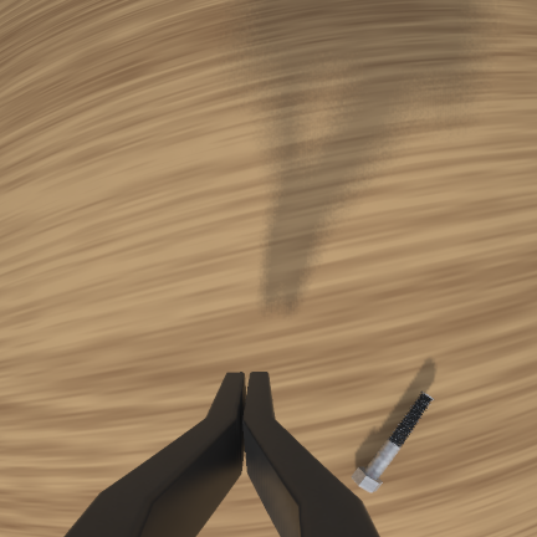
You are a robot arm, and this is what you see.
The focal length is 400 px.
- the bolt side relative to gripper (left/right): right
- the point at (321, 388) side relative to gripper (left/right): right
- the point at (407, 185) side relative to gripper (left/right): right
- fingertip approach distance the bolt: 0.6 centimetres
- forward distance from the fingertips along the gripper's axis to the point at (251, 127): 5.5 centimetres
